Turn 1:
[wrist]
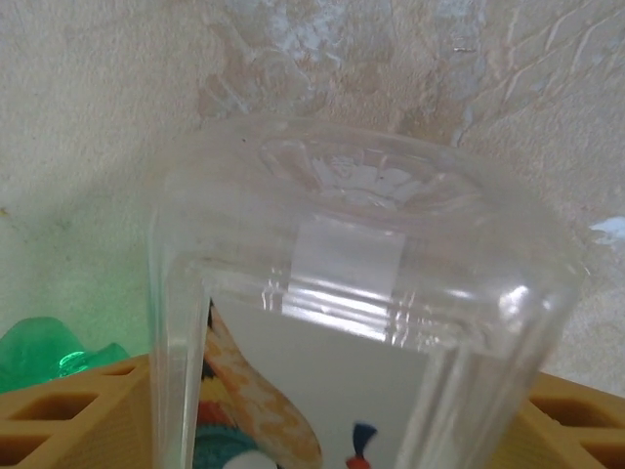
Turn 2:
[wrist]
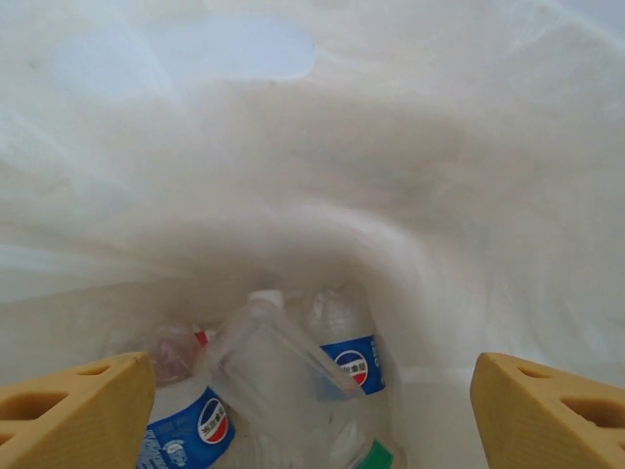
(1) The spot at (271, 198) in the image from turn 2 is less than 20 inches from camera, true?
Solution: yes
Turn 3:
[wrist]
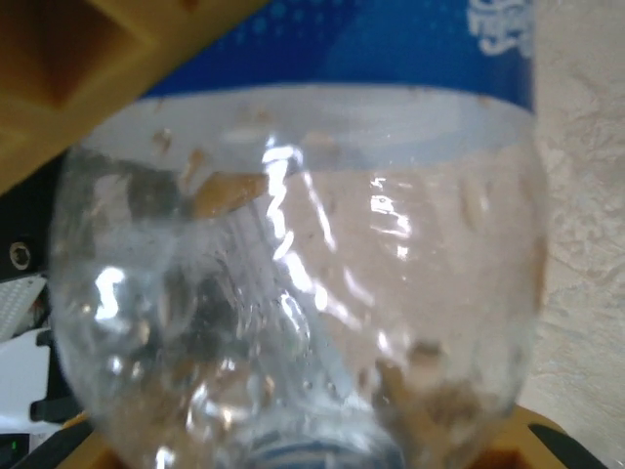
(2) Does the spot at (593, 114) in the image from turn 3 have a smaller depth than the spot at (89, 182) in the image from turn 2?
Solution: no
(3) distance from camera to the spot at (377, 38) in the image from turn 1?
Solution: approx. 3.7 inches
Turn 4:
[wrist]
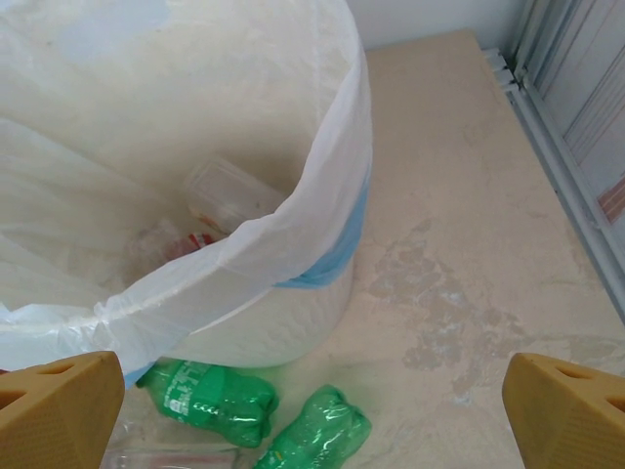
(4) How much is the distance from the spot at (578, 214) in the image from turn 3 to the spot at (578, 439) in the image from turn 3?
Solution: approx. 4.6 inches
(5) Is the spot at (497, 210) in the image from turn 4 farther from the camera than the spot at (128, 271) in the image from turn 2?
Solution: yes
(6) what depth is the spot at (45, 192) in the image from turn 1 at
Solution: approx. 4.8 inches
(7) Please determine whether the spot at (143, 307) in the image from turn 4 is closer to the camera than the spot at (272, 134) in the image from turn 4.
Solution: yes
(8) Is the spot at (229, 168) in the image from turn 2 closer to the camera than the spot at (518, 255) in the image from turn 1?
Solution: no
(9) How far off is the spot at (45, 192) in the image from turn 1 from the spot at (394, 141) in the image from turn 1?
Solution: approx. 4.3 inches
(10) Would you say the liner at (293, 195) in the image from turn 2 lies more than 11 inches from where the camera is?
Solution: no
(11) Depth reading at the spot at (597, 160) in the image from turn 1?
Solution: approx. 3.7 inches
